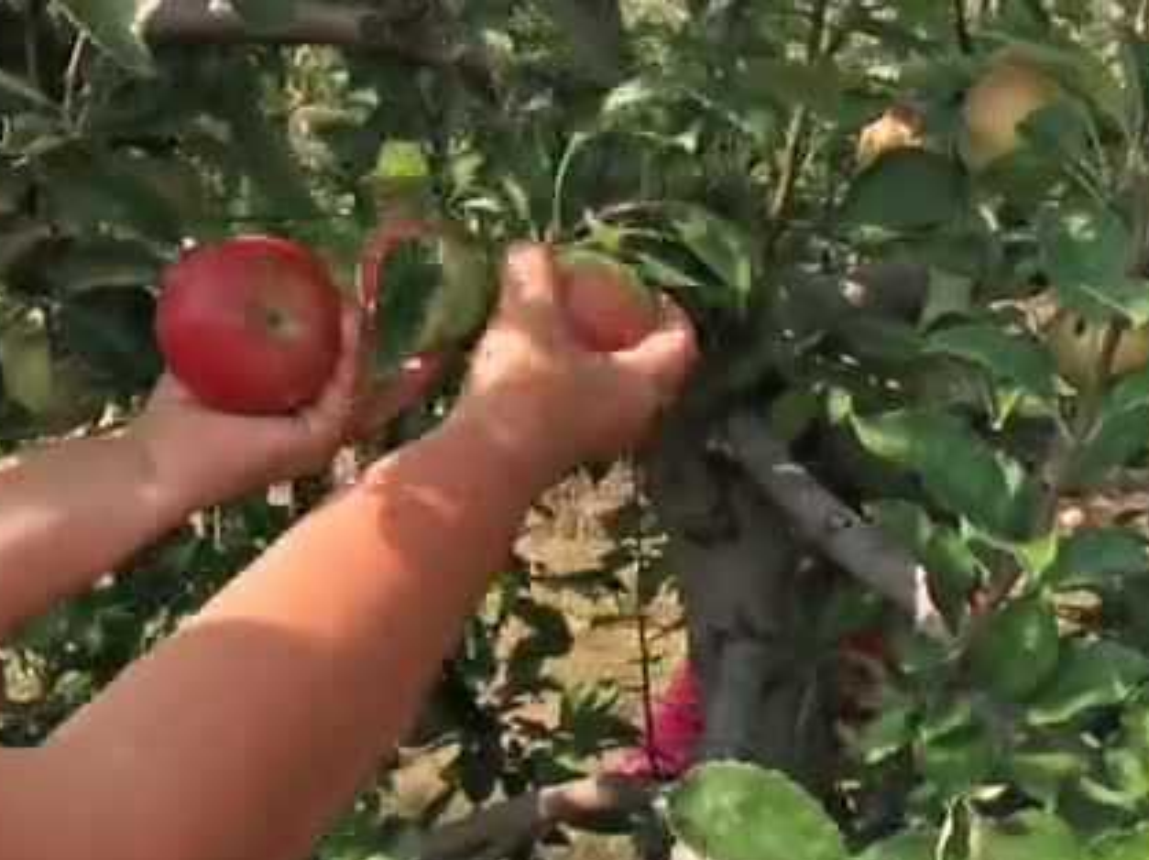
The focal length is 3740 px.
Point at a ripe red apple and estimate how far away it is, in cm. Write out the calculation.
Location: (251, 322)
Opposite edges: (163, 276), (333, 369)
Apparent size = sqrt((333 - 163)^2 + (369 - 276)^2) = 194 px
Real size ≈ 8.6 cm
Depth = focal length * real size / apparent size = 3740 * 8.6 / 194 = 165.8 cm
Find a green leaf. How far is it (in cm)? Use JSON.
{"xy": [760, 825], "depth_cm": 152.1}
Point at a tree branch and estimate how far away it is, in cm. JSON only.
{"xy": [526, 822], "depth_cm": 199.3}
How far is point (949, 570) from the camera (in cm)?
159.8
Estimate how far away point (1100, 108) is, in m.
1.600
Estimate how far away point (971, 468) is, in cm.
156.8
